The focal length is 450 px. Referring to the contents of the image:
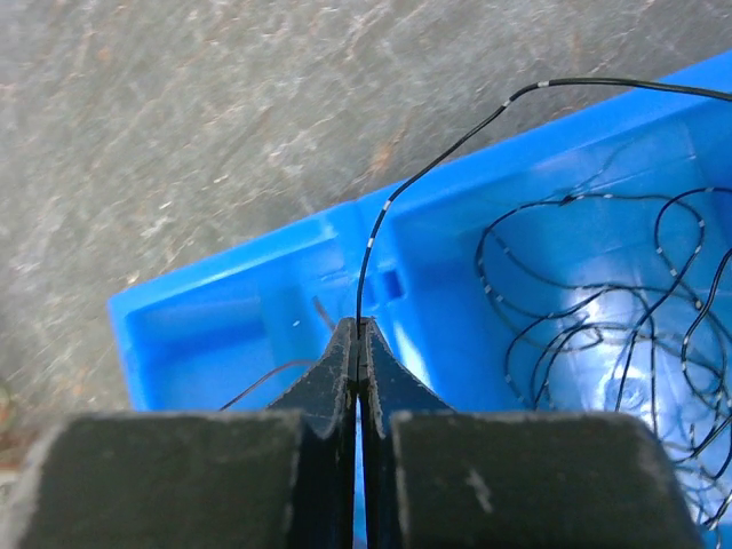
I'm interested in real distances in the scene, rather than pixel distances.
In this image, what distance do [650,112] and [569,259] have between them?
0.393ft

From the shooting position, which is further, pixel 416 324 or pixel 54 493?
pixel 416 324

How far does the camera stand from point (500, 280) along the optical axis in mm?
257

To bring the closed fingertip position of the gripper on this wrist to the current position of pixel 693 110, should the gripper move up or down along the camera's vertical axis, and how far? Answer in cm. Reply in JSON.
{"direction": "up", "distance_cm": 6.7}

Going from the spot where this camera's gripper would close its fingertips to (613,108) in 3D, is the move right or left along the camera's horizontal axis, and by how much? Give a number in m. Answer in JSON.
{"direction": "right", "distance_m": 0.080}

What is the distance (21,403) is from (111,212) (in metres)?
0.240

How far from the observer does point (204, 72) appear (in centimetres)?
34.3

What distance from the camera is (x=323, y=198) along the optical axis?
307 mm

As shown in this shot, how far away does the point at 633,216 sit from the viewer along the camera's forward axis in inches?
9.07

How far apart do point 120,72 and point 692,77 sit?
411 millimetres

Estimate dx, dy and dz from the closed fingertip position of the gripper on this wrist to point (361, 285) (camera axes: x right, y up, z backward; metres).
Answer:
(0.002, 0.015, -0.015)

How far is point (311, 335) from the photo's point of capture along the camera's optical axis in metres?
0.311

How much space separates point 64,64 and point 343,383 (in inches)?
18.56

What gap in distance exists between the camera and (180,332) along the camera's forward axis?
0.258m

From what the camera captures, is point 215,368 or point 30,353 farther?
point 30,353

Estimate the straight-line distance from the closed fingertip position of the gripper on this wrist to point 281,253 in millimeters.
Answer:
58

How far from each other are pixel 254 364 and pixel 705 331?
0.261 meters

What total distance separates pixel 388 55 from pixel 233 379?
22.9 cm

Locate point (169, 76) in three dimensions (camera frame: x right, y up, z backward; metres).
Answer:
(-0.157, 0.161, -0.357)

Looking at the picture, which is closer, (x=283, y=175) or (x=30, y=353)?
(x=283, y=175)

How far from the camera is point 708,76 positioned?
128mm

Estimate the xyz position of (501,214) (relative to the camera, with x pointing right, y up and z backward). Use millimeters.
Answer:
(77, 34, -250)

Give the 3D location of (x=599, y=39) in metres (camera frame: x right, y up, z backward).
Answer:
(0.126, 0.126, -0.237)

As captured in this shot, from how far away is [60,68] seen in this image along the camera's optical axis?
16.17 inches

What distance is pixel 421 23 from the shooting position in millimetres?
274

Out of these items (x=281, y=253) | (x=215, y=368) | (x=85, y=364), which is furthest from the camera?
(x=85, y=364)

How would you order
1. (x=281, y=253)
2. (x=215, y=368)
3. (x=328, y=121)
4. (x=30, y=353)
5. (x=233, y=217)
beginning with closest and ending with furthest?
(x=281, y=253), (x=215, y=368), (x=328, y=121), (x=233, y=217), (x=30, y=353)
